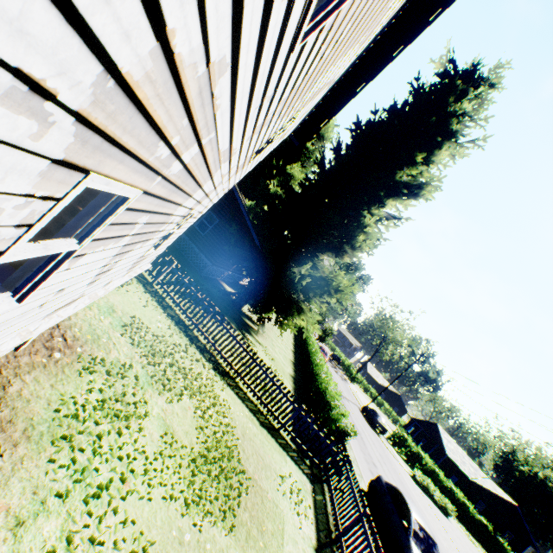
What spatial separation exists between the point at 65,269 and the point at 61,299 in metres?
1.33

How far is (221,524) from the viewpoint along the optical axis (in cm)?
515

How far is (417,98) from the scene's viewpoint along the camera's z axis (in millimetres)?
19297

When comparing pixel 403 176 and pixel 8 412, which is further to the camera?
pixel 403 176

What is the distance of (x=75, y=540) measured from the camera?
10.8 feet

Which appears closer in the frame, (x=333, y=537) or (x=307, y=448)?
(x=333, y=537)

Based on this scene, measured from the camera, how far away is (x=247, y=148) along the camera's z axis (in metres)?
5.16

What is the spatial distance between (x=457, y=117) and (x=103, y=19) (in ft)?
76.4

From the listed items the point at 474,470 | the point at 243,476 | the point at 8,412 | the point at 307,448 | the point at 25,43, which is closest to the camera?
the point at 25,43

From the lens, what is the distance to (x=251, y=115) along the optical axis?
3.36 meters

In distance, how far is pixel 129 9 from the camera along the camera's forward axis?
0.94m

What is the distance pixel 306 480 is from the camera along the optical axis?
916 cm

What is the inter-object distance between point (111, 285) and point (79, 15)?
629 cm

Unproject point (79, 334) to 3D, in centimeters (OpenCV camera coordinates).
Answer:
(-414, 122, 580)

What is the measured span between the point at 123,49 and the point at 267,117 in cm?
359

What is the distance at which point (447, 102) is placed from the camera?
18.4 meters

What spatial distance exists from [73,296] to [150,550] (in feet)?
12.4

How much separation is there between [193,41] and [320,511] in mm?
11024

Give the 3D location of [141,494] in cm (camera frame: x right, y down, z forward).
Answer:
(-212, 342, 434)

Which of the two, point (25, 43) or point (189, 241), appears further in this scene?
point (189, 241)

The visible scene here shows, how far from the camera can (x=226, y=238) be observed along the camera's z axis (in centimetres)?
1952

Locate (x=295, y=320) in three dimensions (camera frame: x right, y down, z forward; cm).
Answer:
(139, 325, 2062)

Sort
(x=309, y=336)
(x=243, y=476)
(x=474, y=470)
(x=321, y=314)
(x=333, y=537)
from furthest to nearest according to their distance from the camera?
(x=321, y=314) → (x=474, y=470) → (x=309, y=336) → (x=333, y=537) → (x=243, y=476)
